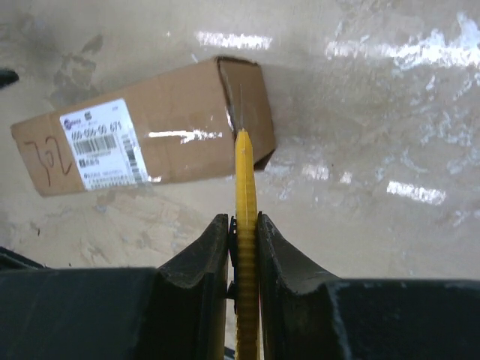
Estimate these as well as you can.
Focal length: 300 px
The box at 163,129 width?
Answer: Approx. 7.3 cm
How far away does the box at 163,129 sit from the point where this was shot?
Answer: Approx. 20.7 cm
